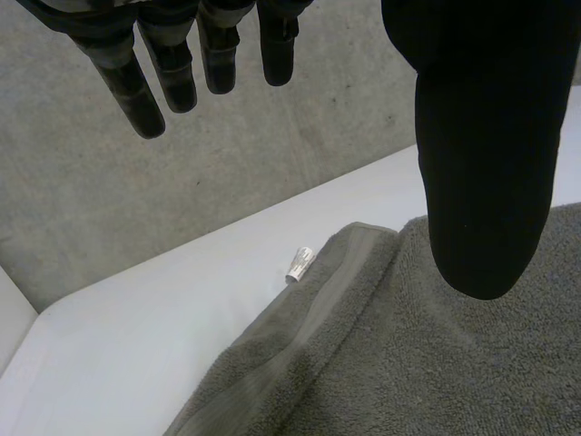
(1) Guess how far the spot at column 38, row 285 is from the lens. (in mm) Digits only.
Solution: 636
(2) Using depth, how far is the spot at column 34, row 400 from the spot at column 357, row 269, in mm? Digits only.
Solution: 408
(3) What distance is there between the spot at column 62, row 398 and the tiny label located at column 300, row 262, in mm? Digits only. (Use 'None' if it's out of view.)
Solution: 316
